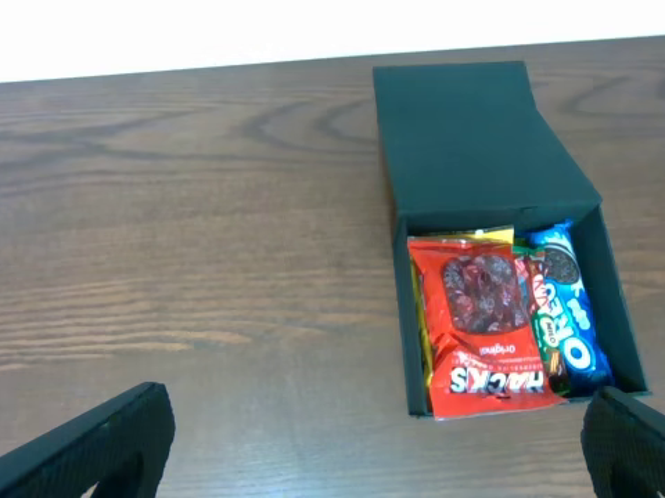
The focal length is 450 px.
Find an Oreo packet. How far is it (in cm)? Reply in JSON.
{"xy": [563, 324], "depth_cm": 43.1}
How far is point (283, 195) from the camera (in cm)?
51.4
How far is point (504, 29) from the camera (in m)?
0.587
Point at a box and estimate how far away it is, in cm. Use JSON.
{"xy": [484, 170], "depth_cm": 46.4}
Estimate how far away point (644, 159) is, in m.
0.548
